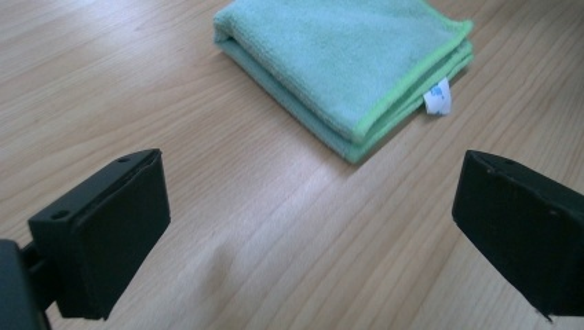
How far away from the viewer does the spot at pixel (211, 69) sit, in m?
0.189
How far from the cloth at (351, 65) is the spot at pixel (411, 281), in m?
0.117
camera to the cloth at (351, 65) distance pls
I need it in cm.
17.0
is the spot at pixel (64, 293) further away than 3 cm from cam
Yes
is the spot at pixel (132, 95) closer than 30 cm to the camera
Yes
